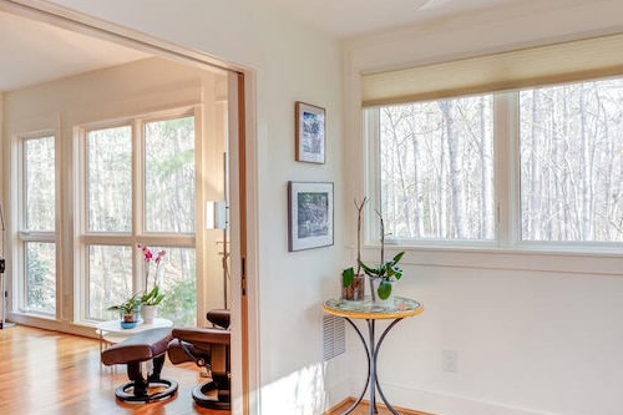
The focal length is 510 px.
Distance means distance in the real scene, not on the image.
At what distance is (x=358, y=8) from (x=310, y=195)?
1.14 meters

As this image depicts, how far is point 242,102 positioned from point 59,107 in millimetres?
3599

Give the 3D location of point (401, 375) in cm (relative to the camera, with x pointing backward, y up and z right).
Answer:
(-337, -111, 60)

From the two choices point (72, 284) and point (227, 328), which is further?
point (72, 284)

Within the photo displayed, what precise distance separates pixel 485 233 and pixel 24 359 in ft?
13.3

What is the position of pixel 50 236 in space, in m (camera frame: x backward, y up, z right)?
(-5.73, -0.32, -2.92)

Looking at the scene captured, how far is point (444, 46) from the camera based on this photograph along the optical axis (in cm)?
318

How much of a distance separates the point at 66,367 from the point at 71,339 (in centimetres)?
100

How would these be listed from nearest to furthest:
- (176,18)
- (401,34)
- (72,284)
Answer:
(176,18) < (401,34) < (72,284)

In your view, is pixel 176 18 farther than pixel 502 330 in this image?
No

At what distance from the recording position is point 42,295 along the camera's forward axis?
5863mm

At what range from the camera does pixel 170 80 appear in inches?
180

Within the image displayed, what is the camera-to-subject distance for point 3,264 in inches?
219

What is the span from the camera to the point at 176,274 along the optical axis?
468 cm

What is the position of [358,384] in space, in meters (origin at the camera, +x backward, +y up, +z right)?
(-3.54, -1.23, 0.32)

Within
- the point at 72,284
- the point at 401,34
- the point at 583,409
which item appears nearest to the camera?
the point at 583,409

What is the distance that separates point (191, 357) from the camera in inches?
136

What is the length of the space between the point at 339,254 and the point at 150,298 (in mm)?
1687

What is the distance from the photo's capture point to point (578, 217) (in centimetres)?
289

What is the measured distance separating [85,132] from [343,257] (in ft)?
11.1

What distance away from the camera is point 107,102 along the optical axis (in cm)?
504

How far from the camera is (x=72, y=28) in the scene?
6.55 ft

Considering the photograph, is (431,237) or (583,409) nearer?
(583,409)
